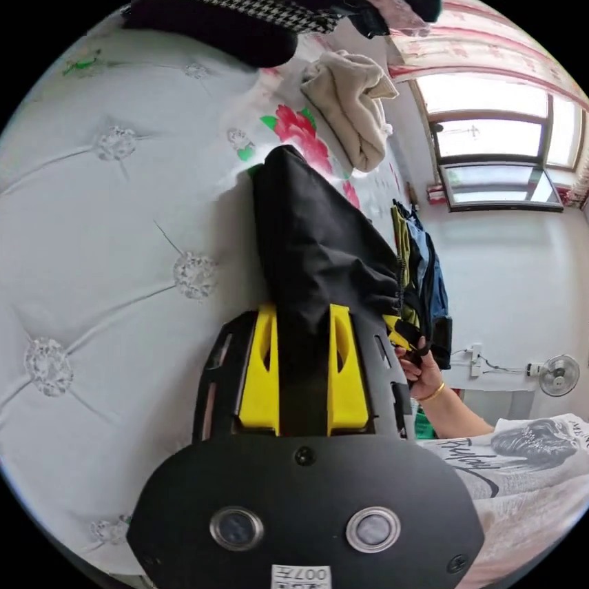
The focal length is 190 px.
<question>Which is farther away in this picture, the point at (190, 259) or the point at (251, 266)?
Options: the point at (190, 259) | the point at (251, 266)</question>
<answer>the point at (251, 266)</answer>
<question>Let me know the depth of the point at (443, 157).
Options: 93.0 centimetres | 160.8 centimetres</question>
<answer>160.8 centimetres</answer>
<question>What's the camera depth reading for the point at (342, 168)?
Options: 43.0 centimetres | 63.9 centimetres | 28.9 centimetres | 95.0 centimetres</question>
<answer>43.0 centimetres</answer>
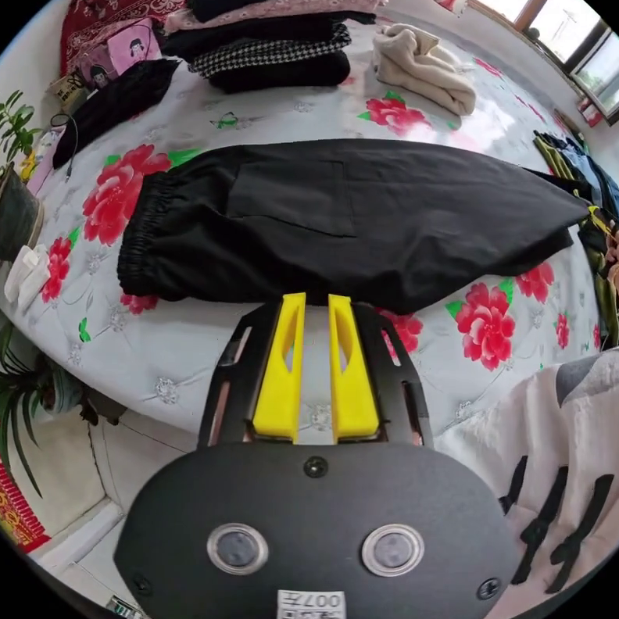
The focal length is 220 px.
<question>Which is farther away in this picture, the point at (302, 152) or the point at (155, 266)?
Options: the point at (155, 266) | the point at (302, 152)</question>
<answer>the point at (302, 152)</answer>
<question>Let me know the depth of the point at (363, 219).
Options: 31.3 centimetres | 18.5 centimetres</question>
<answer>31.3 centimetres</answer>
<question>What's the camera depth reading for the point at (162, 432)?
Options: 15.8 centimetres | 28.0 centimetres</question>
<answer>28.0 centimetres</answer>
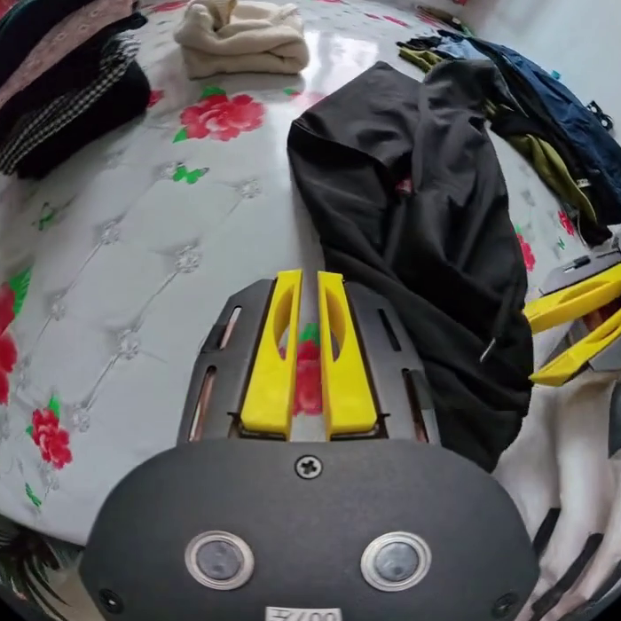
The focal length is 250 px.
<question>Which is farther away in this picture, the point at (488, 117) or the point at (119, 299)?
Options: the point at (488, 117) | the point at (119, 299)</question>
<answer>the point at (488, 117)</answer>
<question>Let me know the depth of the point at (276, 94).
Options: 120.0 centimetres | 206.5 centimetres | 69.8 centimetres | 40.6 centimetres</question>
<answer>40.6 centimetres</answer>
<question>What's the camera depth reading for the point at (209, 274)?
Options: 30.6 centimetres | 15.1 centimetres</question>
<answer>30.6 centimetres</answer>
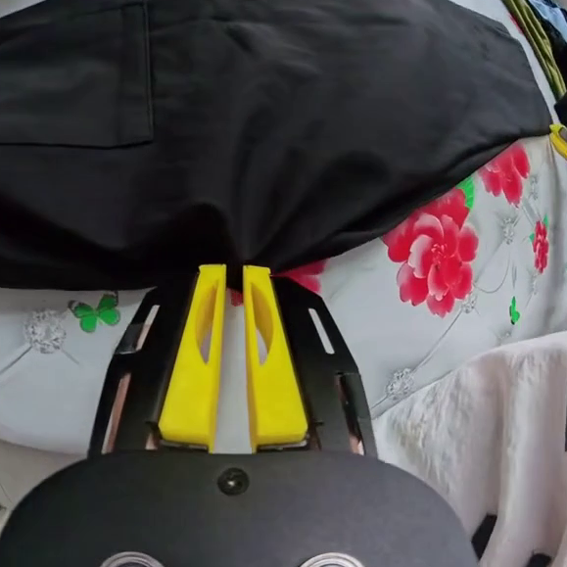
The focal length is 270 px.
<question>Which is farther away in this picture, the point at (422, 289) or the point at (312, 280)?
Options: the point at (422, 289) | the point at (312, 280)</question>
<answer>the point at (422, 289)</answer>
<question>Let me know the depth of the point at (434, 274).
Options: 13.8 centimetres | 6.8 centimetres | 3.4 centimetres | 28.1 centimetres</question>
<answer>28.1 centimetres</answer>
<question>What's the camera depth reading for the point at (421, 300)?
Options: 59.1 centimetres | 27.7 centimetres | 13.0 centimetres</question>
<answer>27.7 centimetres</answer>
